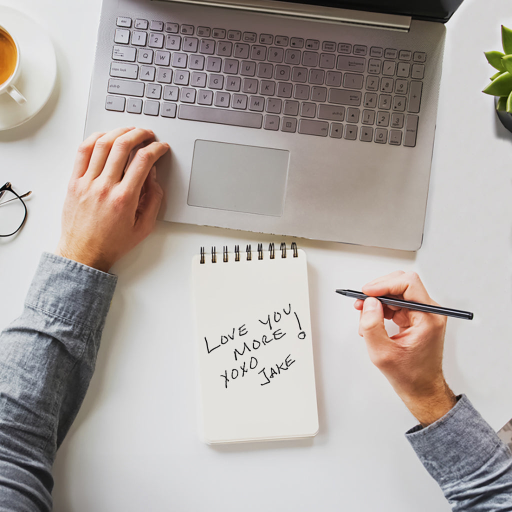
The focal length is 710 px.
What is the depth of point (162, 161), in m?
0.778
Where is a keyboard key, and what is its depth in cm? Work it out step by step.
Location: (220, 115)
Edges: (177, 111), (262, 121)
Size in pixels = √((262 − 177)² + (121 − 111)²) = 86 px
Actual size ≈ 9.3 cm
Distance from the camera = focal length × actual size / size in pixels = 710 × 9.3 / 86 = 76.8 cm
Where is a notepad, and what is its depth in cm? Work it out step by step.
Location: (253, 345)
Edges: (249, 247), (259, 439)
Size in pixels = √((259 − 249)² + (439 − 247)²) = 192 px
Actual size ≈ 21.1 cm
Distance from the camera = focal length × actual size / size in pixels = 710 × 21.1 / 192 = 78.0 cm
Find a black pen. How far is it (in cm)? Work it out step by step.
Location: (410, 305)
Edges: (336, 291), (472, 316)
Size in pixels = √((472 − 336)² + (316 − 291)²) = 138 px
Actual size ≈ 14.2 cm
Distance from the camera = focal length × actual size / size in pixels = 710 × 14.2 / 138 = 73.1 cm
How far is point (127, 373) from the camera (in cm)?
78.5
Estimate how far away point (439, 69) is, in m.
0.773
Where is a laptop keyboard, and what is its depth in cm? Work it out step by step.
Location: (267, 81)
Edges: (110, 63), (420, 99)
Size in pixels = √((420 − 110)² + (99 − 63)²) = 312 px
Actual size ≈ 34.1 cm
Distance from the camera = focal length × actual size / size in pixels = 710 × 34.1 / 312 = 77.6 cm
